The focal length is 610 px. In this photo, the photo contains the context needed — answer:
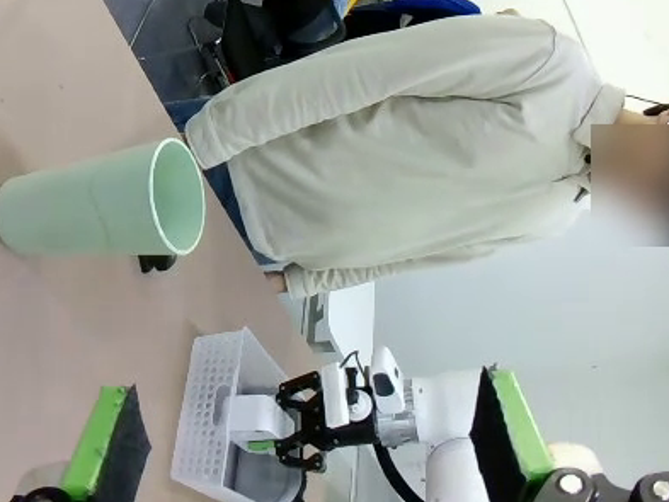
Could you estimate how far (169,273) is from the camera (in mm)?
749

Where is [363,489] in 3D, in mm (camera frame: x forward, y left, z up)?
(2251, -124, -916)

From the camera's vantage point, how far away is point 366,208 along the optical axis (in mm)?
1001

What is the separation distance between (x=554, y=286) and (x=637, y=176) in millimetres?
2131

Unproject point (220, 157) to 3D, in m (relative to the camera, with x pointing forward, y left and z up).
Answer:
(0.935, 0.176, 0.146)

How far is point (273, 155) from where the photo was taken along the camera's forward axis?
979 millimetres

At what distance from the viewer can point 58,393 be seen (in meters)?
0.514

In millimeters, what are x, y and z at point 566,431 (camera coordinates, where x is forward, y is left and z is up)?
(3278, -1341, -1034)

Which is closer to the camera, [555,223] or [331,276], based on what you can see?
[555,223]

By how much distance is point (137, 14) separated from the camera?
2.441 meters

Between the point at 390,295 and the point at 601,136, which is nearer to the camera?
the point at 601,136

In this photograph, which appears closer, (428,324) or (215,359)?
(215,359)

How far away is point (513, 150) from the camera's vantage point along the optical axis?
0.920m

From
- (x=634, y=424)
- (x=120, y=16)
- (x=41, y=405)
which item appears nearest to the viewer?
(x=41, y=405)

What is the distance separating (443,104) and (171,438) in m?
0.621

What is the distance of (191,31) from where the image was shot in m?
2.967

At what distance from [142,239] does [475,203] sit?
0.672 metres

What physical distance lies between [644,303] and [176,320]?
8.972 ft

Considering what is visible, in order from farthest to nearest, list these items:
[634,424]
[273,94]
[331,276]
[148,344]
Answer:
1. [634,424]
2. [331,276]
3. [273,94]
4. [148,344]

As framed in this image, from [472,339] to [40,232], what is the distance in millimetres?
3097

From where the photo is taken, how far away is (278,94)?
0.883 m

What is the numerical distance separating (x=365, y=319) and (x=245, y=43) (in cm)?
136.0

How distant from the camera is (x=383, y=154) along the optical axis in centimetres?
94.0
